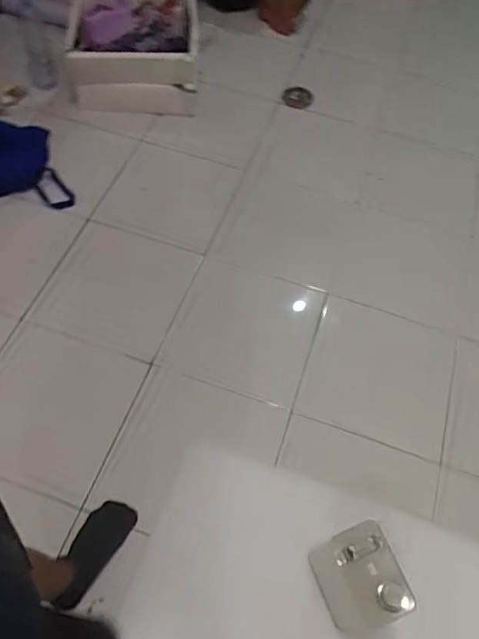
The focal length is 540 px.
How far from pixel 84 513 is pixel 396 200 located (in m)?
1.339

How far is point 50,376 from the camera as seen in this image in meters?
1.520

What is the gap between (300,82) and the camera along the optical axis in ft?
6.547

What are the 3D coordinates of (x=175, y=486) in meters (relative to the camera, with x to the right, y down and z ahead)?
(-0.168, 0.440, 1.460)

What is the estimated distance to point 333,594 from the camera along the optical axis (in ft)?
3.712

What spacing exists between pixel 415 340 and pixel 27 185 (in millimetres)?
1290

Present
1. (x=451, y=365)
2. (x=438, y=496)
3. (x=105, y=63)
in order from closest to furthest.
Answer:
(x=438, y=496) < (x=451, y=365) < (x=105, y=63)

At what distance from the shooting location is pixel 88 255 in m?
1.661

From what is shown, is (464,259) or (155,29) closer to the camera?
(464,259)

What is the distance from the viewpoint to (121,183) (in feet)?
5.779

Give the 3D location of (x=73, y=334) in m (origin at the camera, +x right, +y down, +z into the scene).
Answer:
(-0.470, 0.042, 1.543)

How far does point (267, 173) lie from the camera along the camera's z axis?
6.101ft

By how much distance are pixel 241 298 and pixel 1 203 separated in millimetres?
809

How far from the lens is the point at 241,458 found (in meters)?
1.449

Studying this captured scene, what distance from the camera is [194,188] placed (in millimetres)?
1809

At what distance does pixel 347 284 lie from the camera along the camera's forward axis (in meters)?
1.677

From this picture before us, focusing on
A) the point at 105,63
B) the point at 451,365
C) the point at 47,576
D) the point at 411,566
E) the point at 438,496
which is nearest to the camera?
the point at 47,576

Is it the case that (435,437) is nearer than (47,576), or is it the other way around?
(47,576)

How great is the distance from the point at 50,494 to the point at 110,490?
0.624 ft

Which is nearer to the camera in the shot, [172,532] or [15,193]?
[172,532]

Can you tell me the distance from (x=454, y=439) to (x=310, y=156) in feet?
3.459

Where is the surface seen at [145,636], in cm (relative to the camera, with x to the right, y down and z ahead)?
(-23.4, 78.4, 139.1)

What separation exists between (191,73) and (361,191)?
691 mm
